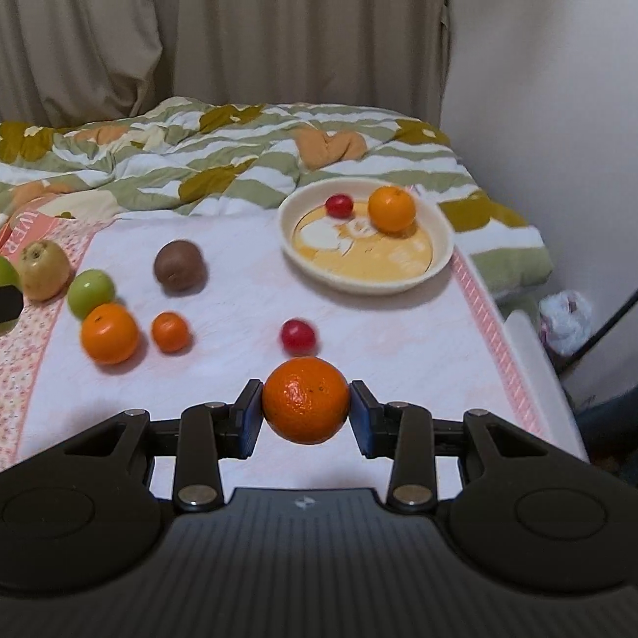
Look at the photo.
> Before I do anything, I need to know how wide the kiwi is. I need it in inches.
Approx. 2.1 inches
> The kiwi near (x=179, y=266) and the bowl near (x=313, y=196): distance? I need it in inches.
Approx. 7.6 inches
> The bowl and the striped quilt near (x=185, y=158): which one is nearer to the camera?
The bowl
